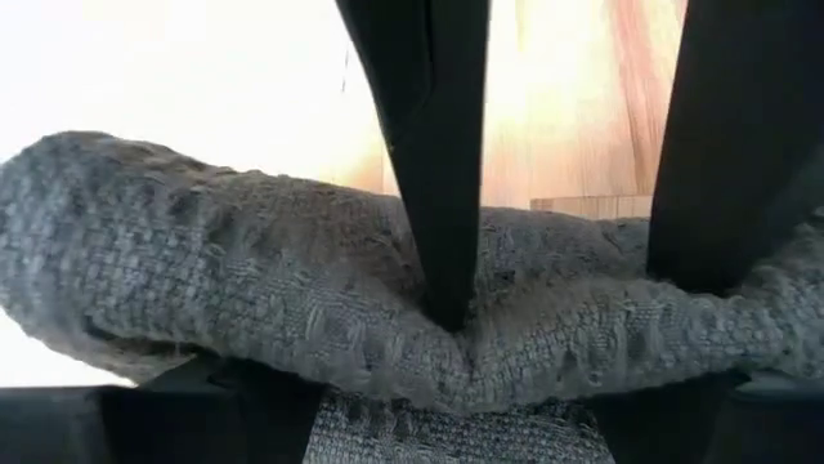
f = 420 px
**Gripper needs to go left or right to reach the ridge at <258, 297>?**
Easy: left.

